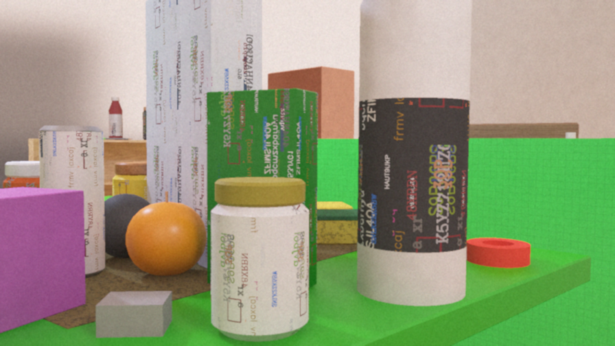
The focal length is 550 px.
Q1. Can you tell me whether the block located at <134, 314> or the point at <379, 155> is closer to the camera?
A. the block located at <134, 314> B. the point at <379, 155>
A1. A

Q2. which one is more distant the point at <260, 139> or the jar located at <259, 257>
A. the point at <260, 139> B. the jar located at <259, 257>
A2. A

Q3. What distance separates the point at <141, 154> from the camera?
A. 145.1 in B. 86.8 in
A3. B

Q4. What's the camera depth reading for the point at <179, 109>?
A. 9.1 in B. 35.1 in C. 14.3 in D. 22.4 in
A4. D

Q5. Can you estimate how far the block located at <134, 314> is from the jar located at <259, 257>?
A. 2.2 in B. 3.5 in C. 5.5 in D. 8.8 in
A5. B

Q6. Let me know the depth of the point at <86, 224>.
A. 18.9 in B. 10.2 in
A6. A

